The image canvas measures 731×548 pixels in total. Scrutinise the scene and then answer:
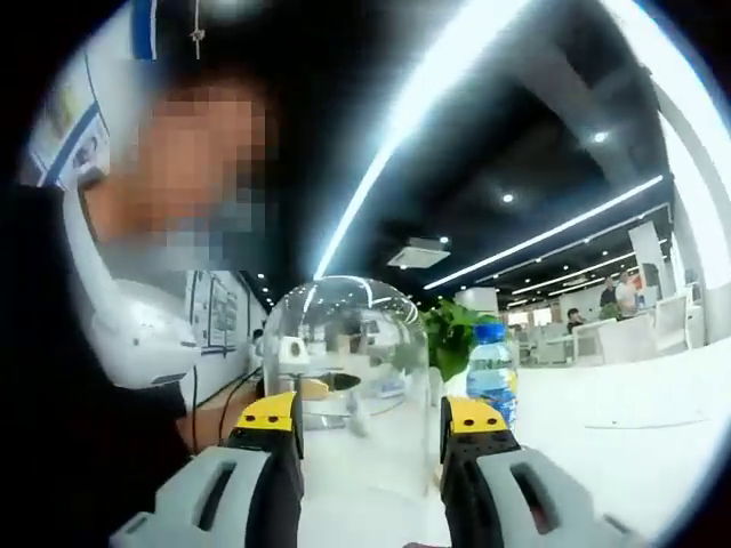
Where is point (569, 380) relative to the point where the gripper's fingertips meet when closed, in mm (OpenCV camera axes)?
(685, 303, 474)

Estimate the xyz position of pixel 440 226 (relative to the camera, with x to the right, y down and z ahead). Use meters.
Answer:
(1.024, -0.856, 3.648)

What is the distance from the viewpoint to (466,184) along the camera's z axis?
2729mm

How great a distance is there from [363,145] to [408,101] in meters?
0.711

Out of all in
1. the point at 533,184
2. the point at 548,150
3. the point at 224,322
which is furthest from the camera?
the point at 224,322

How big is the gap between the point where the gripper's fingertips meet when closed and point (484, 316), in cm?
59.8

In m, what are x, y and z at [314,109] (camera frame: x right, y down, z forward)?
(-0.560, -1.594, 1.772)

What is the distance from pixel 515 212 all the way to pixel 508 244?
3.137ft

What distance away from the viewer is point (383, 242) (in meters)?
4.185

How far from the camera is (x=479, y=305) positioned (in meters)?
5.941

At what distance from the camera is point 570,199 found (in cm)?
253.3

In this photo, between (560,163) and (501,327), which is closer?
(501,327)

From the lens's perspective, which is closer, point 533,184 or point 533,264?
point 533,184

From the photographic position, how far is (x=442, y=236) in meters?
3.920

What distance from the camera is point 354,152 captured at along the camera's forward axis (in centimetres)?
228.9

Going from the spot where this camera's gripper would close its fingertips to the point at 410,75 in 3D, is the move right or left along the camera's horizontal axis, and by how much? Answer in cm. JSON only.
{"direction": "right", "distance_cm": 28.3}

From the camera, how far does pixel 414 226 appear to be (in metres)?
3.696

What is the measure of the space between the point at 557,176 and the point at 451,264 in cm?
286.8

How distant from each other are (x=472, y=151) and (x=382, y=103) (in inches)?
44.58

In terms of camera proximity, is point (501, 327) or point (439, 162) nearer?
point (501, 327)

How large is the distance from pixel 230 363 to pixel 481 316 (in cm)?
471.5

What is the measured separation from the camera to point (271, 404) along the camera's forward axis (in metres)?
0.086

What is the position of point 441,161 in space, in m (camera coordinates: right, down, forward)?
(0.753, -1.360, 2.440)

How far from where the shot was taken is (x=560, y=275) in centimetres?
466.5

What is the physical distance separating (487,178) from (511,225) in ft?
3.900

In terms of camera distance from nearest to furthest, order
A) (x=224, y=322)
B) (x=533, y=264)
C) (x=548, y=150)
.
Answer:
(x=548, y=150) < (x=224, y=322) < (x=533, y=264)

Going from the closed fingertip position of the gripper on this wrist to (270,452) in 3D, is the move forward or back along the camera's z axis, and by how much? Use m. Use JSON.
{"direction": "back", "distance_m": 0.068}
